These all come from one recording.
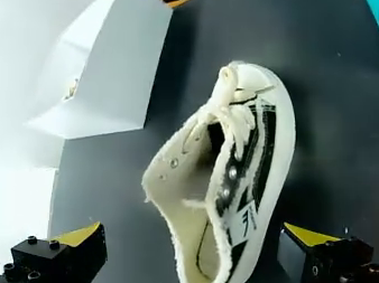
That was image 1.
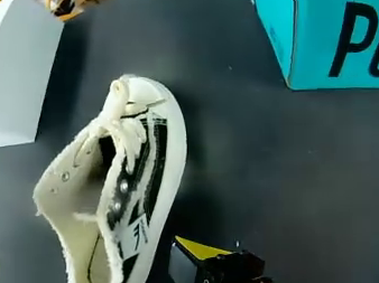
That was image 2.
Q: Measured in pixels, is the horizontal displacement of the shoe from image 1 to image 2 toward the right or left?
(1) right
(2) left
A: 2
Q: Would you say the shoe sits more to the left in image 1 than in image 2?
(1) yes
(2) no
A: 2
